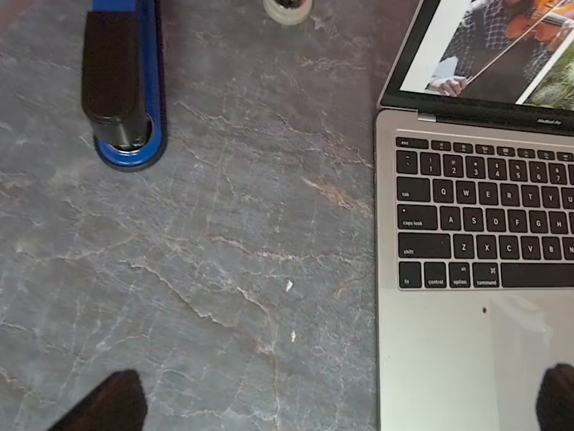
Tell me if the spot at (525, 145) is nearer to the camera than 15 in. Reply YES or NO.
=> YES
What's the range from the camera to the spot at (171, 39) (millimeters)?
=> 289 mm
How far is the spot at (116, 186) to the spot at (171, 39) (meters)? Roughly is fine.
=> 0.10 m
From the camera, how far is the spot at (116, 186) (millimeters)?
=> 275 mm
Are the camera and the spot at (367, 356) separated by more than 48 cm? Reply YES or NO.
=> NO
